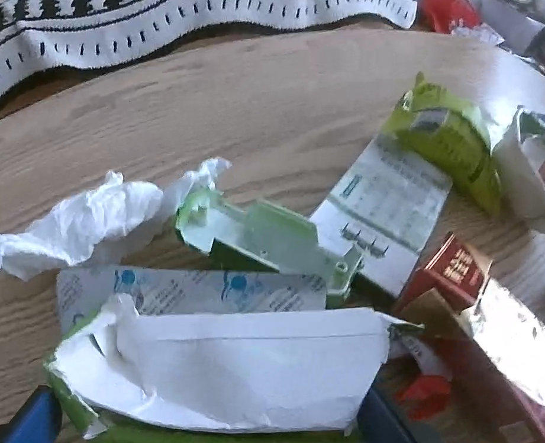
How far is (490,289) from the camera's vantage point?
0.14 meters

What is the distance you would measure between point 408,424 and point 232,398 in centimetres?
4.9

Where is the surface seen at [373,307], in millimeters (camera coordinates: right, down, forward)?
(47, 37, 159)

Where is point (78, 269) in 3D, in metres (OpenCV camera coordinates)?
(-0.080, 0.018, 0.136)

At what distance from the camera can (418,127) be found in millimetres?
204

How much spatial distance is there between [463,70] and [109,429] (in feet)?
1.55

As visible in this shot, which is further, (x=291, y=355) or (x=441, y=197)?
(x=441, y=197)

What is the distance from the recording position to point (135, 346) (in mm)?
98

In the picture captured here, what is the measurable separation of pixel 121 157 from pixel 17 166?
0.287 feet

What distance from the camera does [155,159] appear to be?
0.22 m

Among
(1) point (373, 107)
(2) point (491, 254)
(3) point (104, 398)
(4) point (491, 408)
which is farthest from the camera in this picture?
(1) point (373, 107)

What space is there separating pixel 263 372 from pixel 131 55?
0.77 m

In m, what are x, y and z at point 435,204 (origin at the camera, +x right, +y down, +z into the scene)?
(0.092, -0.013, 0.192)

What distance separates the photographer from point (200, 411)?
89 mm

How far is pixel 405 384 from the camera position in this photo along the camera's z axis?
137 millimetres

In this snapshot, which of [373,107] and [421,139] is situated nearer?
[421,139]

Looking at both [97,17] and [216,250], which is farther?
[97,17]

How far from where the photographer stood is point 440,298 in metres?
0.12

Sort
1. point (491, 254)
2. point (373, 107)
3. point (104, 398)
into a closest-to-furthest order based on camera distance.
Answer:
point (104, 398) < point (491, 254) < point (373, 107)

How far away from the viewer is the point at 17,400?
4.63 inches

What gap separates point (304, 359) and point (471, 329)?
0.07 meters

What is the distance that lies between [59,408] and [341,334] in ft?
0.29

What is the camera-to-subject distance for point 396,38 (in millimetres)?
407
